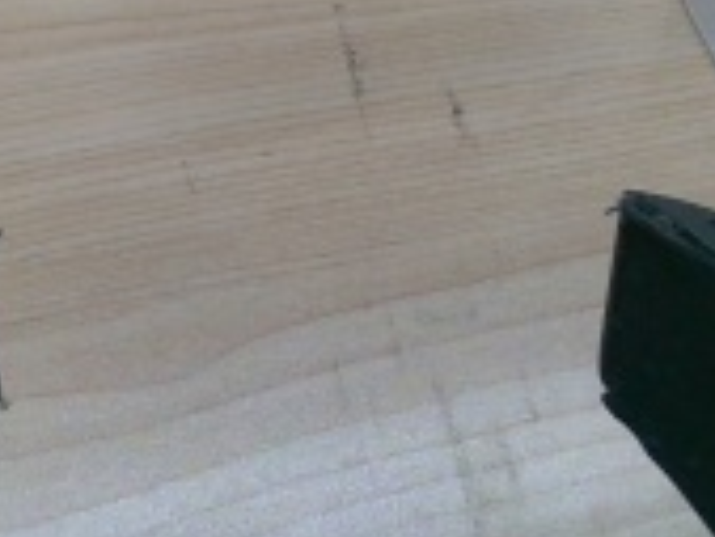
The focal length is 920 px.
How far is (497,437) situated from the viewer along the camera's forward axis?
7.32 inches

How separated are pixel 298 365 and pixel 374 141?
0.057 meters

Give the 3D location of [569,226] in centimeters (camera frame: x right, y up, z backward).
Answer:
(4.4, 1.0, -20.6)

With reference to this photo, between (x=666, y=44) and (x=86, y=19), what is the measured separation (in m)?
0.143

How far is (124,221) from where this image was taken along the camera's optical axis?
0.667ft

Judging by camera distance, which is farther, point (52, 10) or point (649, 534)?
point (52, 10)

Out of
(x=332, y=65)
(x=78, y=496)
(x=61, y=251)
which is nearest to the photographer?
(x=78, y=496)

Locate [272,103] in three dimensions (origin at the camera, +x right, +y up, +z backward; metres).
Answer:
(-0.021, 0.040, -0.218)

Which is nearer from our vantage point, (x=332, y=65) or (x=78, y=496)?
(x=78, y=496)

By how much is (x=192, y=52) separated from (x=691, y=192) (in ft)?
0.389

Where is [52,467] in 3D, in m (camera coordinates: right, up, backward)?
(-0.061, -0.040, -0.180)

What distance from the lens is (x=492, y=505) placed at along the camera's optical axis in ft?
0.593

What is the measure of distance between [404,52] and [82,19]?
83mm

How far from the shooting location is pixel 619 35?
0.751 ft

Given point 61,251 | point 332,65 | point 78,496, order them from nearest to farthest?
1. point 78,496
2. point 61,251
3. point 332,65

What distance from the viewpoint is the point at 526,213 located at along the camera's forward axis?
207 mm

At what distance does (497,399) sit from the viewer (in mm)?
189

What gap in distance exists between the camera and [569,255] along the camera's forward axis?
0.203m

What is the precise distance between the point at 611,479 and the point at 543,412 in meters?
0.017

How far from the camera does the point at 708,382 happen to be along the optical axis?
0.091 meters

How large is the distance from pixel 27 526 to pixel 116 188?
7.7 centimetres

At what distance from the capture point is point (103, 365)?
189mm
